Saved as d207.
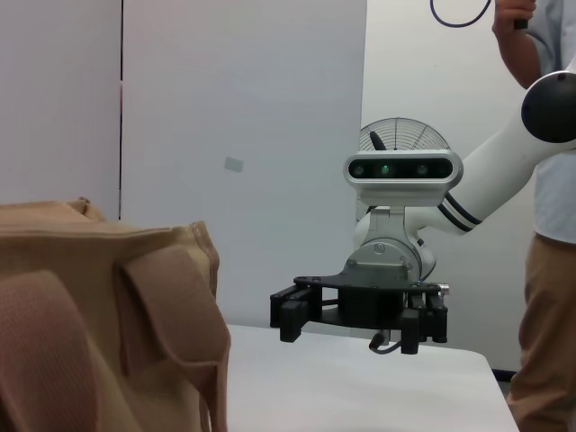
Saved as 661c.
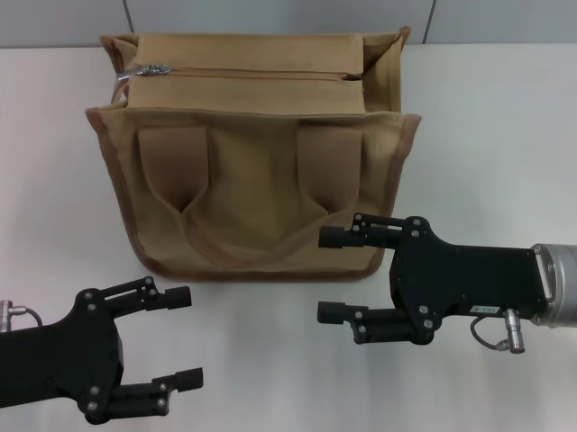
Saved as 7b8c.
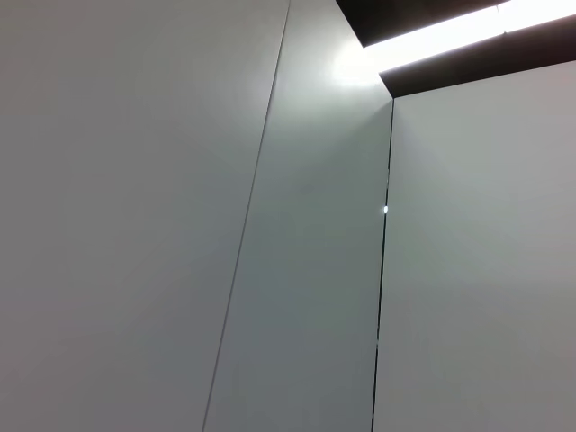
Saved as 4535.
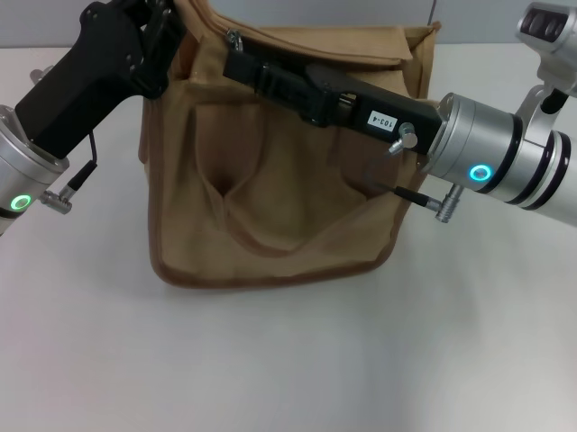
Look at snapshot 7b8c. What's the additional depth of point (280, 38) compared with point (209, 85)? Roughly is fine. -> 16 cm
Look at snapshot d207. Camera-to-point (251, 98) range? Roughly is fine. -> 86 cm
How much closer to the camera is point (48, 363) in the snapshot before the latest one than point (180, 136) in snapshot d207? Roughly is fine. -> 49 cm
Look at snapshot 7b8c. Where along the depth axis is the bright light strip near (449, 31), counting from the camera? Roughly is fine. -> 233 cm
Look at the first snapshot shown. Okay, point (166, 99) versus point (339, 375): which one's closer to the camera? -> Point (339, 375)
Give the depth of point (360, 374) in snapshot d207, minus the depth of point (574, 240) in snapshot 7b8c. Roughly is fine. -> -22 cm
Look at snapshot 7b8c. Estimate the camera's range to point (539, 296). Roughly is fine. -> 86 cm
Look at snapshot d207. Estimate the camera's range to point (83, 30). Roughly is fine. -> 82 cm
